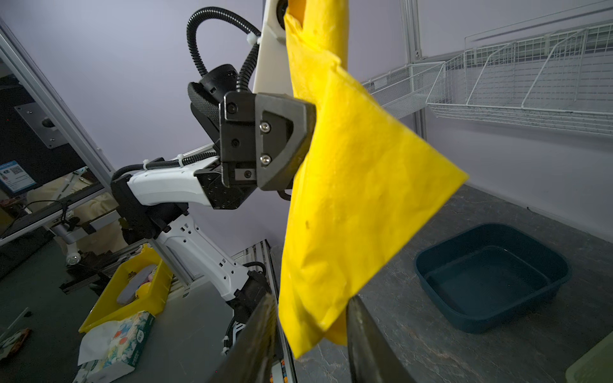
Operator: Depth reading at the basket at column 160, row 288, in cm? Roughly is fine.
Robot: about 72 centimetres
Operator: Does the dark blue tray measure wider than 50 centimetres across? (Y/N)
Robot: N
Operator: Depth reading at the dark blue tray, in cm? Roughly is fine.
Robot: about 48 centimetres
